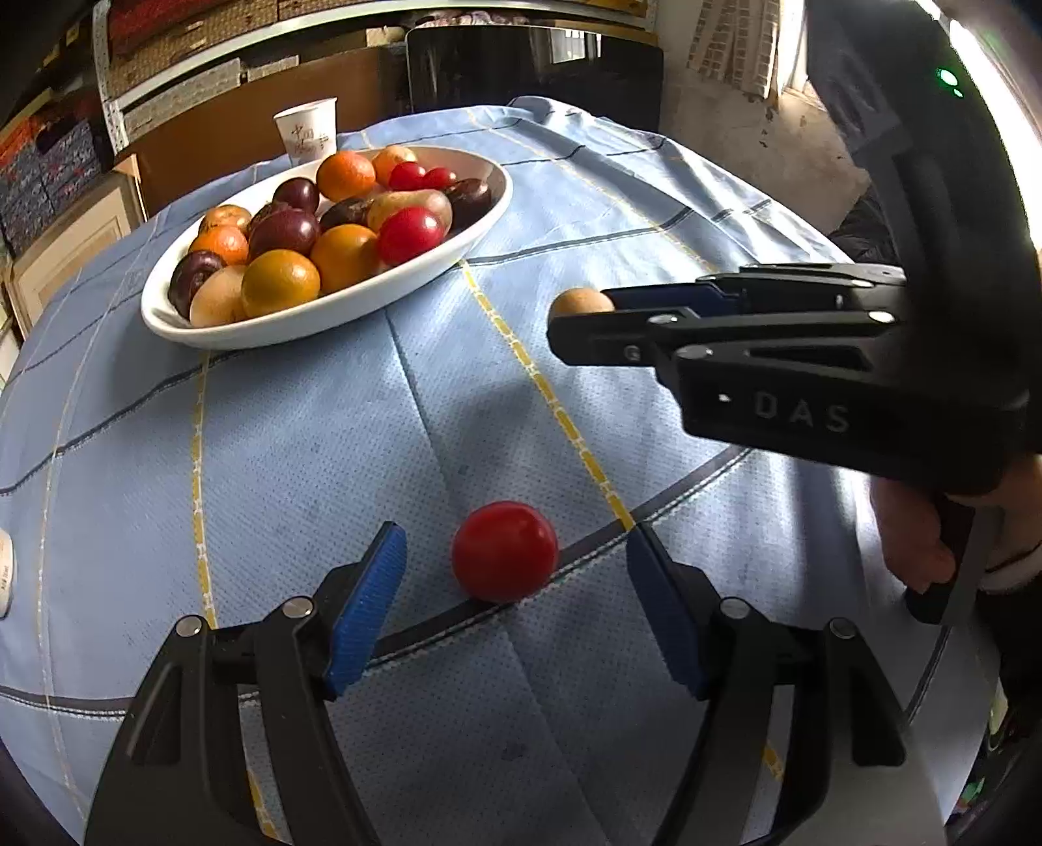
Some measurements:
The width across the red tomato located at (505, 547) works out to 29 millimetres.
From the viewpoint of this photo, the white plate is 144 millimetres away.
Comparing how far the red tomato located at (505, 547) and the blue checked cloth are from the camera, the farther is the blue checked cloth.
